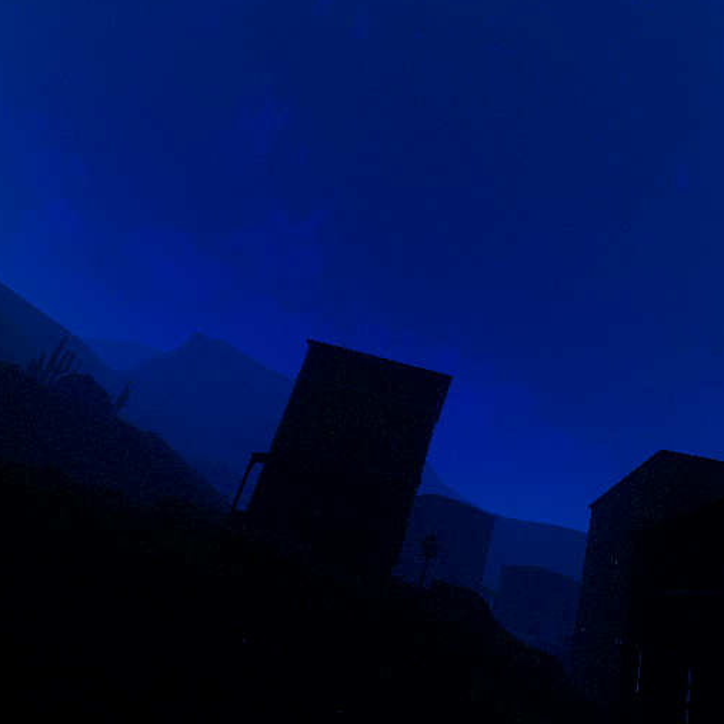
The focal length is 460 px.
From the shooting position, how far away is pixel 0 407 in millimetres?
27048

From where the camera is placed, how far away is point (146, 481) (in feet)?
110

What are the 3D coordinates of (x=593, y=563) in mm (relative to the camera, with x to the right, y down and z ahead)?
(14434, 12561, 27936)

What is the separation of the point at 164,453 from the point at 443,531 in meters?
29.2

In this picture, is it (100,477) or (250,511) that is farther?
(100,477)

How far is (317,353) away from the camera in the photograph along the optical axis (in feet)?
86.9

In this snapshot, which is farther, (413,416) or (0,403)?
(0,403)

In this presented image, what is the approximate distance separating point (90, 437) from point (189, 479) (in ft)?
31.1

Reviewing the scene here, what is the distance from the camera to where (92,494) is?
17932 mm

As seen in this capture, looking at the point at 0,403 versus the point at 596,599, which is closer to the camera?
the point at 596,599

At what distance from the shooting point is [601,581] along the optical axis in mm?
24982

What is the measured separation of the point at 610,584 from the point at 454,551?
1021 inches

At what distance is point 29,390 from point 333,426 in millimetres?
21806

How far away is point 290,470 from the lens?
21690 mm

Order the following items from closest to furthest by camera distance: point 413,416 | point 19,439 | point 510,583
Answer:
point 413,416 → point 19,439 → point 510,583

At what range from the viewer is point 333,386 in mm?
25590

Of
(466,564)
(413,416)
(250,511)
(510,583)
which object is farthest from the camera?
(510,583)

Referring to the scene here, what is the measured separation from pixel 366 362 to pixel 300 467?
24.6 feet

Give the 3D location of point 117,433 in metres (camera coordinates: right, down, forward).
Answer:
(-19.93, 5.81, 36.71)

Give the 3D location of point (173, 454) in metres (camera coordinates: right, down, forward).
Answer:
(-18.19, 8.93, 43.32)

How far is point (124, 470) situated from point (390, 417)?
21575 millimetres

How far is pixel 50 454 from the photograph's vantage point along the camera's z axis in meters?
28.5

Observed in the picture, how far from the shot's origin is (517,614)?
46880 mm
